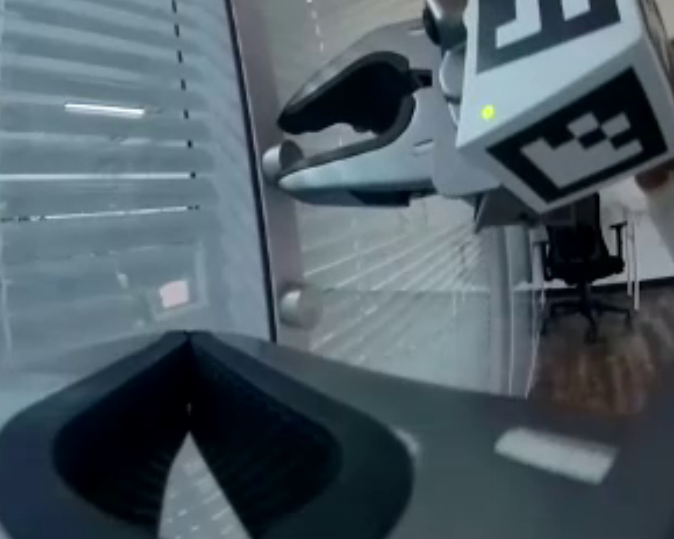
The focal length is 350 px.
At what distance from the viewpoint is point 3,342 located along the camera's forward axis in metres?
0.111

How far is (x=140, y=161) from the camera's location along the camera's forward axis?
0.525ft

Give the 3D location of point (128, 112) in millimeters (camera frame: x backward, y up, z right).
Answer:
(-151, 82, -108)

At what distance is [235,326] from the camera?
22.1cm

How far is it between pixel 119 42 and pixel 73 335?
165 millimetres

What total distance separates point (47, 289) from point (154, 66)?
143 millimetres

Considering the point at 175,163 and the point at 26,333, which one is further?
the point at 175,163

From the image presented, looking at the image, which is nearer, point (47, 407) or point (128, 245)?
point (47, 407)

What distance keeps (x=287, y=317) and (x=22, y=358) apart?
0.520ft

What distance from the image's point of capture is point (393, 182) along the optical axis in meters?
0.162

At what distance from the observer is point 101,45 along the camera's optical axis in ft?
0.431

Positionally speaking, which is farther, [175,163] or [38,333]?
[175,163]

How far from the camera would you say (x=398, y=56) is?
0.560ft

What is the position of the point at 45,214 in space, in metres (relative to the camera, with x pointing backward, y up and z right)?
(-0.121, 0.018, -0.129)

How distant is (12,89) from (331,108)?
0.182 meters

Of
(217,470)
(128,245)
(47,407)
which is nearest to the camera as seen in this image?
(47,407)

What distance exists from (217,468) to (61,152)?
0.492 feet

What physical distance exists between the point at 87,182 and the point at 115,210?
0.82 inches

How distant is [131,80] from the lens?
0.150 metres

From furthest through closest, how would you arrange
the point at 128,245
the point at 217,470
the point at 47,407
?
the point at 128,245, the point at 217,470, the point at 47,407

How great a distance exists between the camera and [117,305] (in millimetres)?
156

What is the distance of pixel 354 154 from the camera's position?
0.171 meters

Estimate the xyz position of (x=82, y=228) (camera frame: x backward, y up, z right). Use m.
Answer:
(-0.137, 0.014, -0.119)
